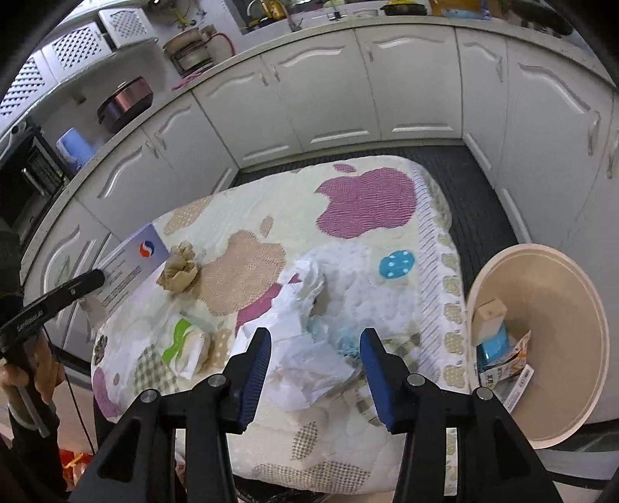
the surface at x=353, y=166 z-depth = 11.8 in
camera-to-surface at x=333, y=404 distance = 6.4 in
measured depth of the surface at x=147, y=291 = 12.6 in
